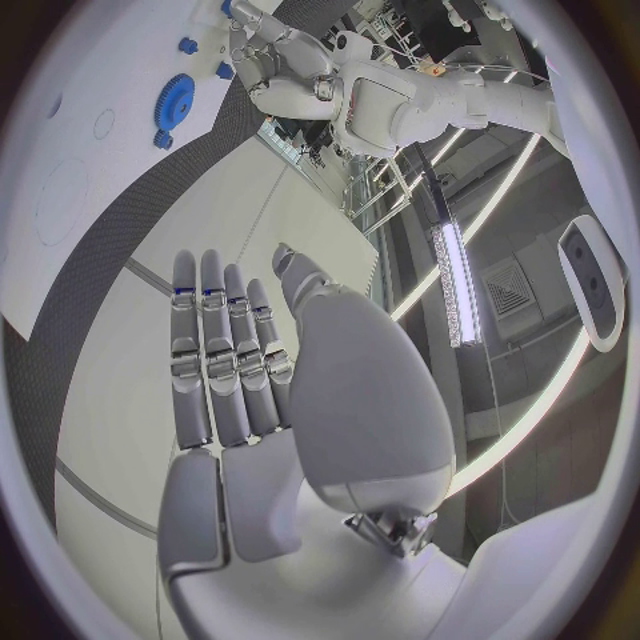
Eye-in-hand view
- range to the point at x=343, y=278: 4.5 ft
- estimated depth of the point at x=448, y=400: 6.7 ft
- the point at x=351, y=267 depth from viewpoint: 4.7 ft
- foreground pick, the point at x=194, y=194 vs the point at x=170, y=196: The point at x=170, y=196
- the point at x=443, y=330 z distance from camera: 7.5 ft
